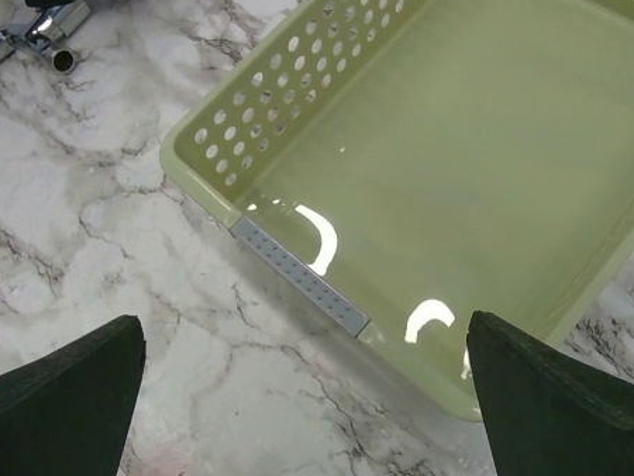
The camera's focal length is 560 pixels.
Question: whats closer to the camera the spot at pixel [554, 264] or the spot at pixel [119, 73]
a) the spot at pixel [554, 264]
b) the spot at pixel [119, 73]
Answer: a

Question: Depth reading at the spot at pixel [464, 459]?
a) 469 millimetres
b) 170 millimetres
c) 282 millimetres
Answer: c

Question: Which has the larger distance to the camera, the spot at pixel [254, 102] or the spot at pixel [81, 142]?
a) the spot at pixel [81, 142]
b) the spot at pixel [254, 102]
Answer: a

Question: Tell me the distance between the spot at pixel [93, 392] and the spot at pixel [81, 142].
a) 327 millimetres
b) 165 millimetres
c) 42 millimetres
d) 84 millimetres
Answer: a

